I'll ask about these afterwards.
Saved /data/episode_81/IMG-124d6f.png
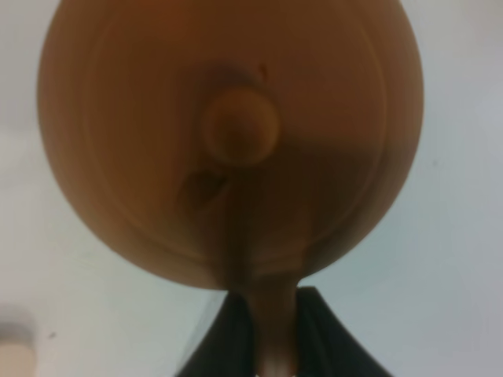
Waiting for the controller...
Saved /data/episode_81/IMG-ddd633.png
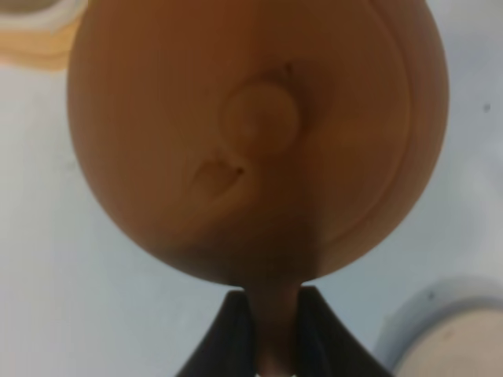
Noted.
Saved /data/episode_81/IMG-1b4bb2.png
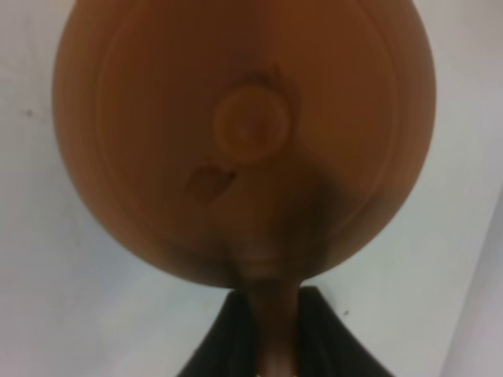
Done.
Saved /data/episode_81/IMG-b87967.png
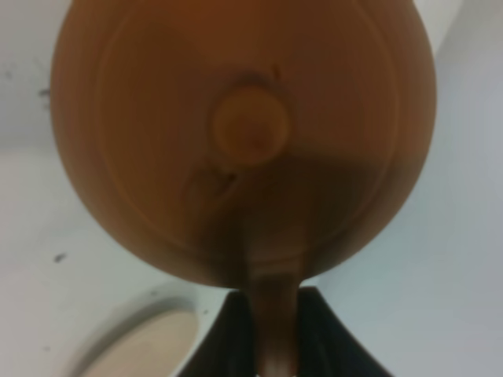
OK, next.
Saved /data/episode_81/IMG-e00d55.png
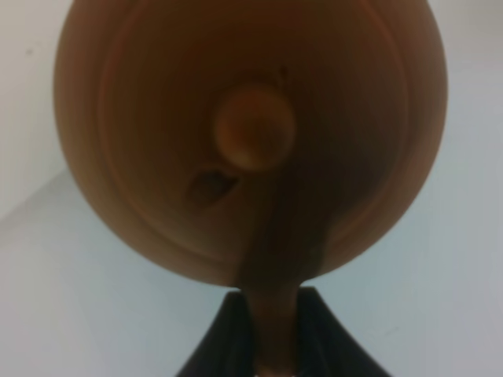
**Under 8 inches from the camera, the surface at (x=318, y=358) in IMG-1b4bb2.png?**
Yes.

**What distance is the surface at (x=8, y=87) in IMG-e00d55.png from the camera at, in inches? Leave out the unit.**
11.3

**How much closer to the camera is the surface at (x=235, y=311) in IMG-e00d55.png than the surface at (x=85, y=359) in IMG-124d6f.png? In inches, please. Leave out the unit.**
9.7

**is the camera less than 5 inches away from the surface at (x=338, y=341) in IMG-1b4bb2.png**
Yes.

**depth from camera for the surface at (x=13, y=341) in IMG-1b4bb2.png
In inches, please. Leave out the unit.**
8.3

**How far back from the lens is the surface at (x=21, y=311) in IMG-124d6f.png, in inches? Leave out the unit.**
10.7

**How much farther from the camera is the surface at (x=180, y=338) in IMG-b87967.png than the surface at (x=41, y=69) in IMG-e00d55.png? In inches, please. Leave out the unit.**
3.6

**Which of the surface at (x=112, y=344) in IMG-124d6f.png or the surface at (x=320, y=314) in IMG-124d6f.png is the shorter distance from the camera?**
surface at (x=320, y=314) in IMG-124d6f.png

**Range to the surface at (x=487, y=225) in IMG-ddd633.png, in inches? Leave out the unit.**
11.1

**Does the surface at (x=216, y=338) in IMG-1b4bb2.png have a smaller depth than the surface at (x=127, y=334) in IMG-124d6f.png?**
Yes.

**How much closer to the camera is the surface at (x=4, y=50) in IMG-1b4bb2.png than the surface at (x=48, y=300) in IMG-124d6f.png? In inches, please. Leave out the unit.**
5.0

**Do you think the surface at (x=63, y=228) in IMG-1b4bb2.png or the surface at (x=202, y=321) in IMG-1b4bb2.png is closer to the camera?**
surface at (x=63, y=228) in IMG-1b4bb2.png

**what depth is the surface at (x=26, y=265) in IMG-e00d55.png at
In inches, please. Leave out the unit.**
12.5

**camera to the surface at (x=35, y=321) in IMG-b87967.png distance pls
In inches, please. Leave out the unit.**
9.8

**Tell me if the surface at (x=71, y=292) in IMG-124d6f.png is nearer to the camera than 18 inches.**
Yes.

